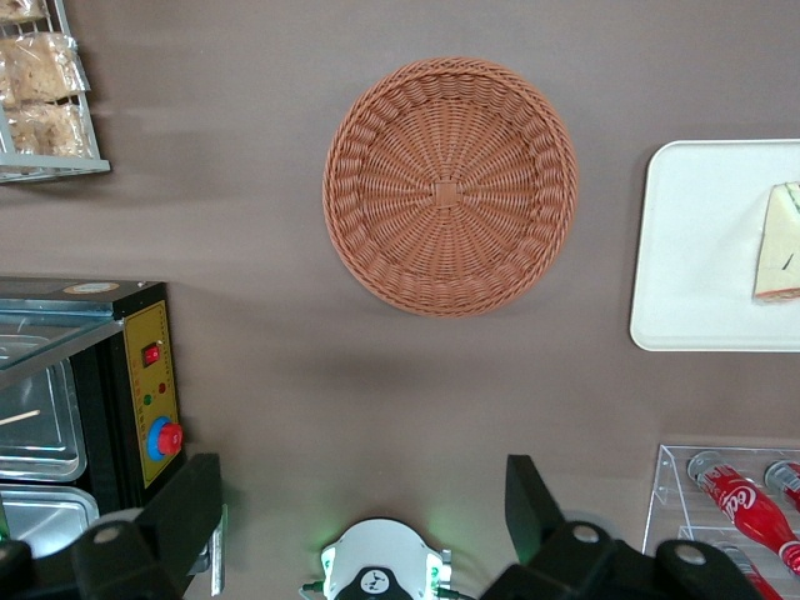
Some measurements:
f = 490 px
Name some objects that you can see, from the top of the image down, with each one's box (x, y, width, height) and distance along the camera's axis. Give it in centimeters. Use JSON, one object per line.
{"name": "packaged bread", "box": [10, 32, 78, 70], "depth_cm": 55.8}
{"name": "round wicker basket", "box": [324, 58, 254, 258], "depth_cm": 59.4}
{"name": "packaged bread", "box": [6, 104, 88, 55], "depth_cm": 57.3}
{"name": "white rectangular tray", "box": [630, 140, 170, 212], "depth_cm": 59.6}
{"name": "black yellow countertop machine", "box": [0, 278, 225, 320], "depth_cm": 58.0}
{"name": "metal tray", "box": [0, 335, 86, 147], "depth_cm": 61.8}
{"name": "clear plastic bin", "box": [644, 445, 156, 154], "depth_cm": 70.4}
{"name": "red soda bottle", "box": [688, 451, 112, 124], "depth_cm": 56.3}
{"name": "metal tray", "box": [0, 485, 99, 73], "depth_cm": 63.0}

